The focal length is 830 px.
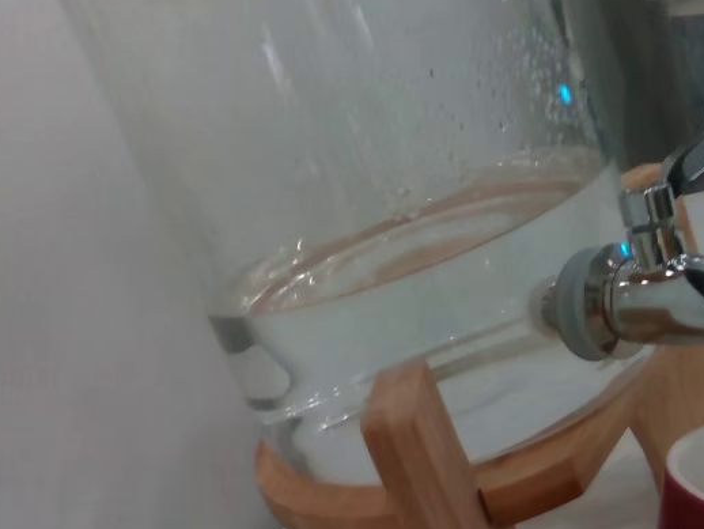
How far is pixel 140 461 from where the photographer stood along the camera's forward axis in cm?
40.6

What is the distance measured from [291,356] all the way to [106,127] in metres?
0.220

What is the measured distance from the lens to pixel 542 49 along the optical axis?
237 mm

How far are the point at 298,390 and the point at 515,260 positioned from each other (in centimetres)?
7.6

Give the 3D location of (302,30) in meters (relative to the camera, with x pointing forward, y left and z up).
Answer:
(0.222, 0.013, 0.063)

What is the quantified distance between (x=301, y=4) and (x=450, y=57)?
0.042 metres

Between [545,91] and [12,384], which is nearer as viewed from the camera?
[545,91]

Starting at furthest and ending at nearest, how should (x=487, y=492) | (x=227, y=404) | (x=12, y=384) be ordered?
1. (x=227, y=404)
2. (x=12, y=384)
3. (x=487, y=492)

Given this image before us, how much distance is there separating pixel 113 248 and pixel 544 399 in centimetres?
24.4

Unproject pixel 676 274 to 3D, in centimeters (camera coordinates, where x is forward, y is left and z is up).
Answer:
(21.8, -8.4, -0.2)

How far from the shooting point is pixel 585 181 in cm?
24.1

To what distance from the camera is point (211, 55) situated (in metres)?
0.230

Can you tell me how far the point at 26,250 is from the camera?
1.212 feet

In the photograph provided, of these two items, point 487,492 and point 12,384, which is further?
point 12,384

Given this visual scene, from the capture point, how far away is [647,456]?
0.342 metres

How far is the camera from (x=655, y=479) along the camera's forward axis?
349mm

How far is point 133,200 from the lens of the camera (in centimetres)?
42.1

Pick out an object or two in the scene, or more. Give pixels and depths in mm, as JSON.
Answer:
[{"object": "chrome spout", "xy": [665, 301], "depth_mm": 220}]
